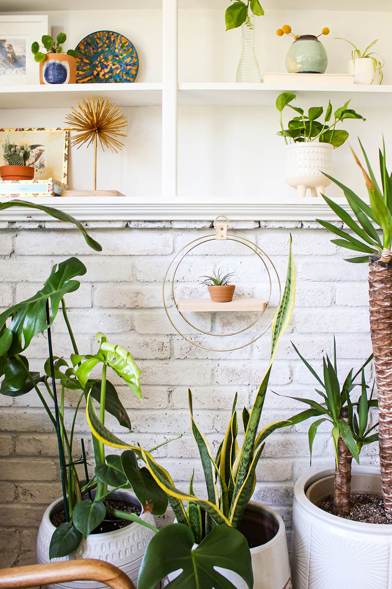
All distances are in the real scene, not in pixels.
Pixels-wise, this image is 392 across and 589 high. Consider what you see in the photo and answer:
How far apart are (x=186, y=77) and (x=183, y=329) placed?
2.16 feet

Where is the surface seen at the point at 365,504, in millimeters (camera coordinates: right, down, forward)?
(365, 452, 1015)

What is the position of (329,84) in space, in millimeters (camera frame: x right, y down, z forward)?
(312, -491, 1082)

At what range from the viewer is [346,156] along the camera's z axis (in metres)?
1.23

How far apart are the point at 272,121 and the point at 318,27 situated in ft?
0.87

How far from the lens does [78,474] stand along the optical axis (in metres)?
1.19

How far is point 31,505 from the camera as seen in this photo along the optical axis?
46.8 inches

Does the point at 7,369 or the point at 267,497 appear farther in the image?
the point at 267,497

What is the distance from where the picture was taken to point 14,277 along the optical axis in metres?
1.15

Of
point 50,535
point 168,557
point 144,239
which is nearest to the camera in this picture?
point 168,557

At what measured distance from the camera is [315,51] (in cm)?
109

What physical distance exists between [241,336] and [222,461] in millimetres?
318

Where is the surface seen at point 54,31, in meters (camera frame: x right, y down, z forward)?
(-0.37, -0.69, 1.23)

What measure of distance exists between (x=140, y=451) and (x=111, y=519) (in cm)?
37

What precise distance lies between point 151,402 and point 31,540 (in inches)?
18.3

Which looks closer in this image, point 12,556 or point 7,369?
point 7,369

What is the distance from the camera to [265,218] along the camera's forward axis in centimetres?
109

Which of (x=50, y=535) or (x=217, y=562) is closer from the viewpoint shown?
(x=217, y=562)

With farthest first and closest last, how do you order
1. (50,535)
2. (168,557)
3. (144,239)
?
(144,239) > (50,535) > (168,557)

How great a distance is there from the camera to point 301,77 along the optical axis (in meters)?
1.09

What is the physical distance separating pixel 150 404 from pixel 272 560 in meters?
0.45

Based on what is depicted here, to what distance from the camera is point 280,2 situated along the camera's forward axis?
46.3 inches

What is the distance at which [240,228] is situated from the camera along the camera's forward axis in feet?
3.66
